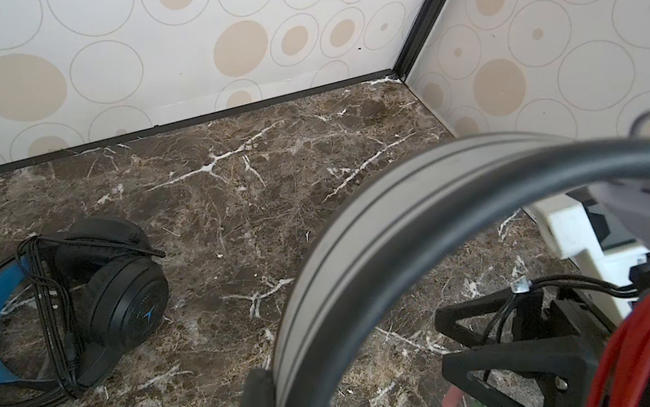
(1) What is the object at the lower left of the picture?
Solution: A pair of headphones
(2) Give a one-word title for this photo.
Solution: Countertop
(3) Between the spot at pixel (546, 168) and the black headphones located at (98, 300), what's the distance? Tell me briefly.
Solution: Somewhere around 0.407 meters.
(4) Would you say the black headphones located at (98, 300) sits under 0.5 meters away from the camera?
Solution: yes
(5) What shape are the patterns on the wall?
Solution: Round, mostly circles within circles
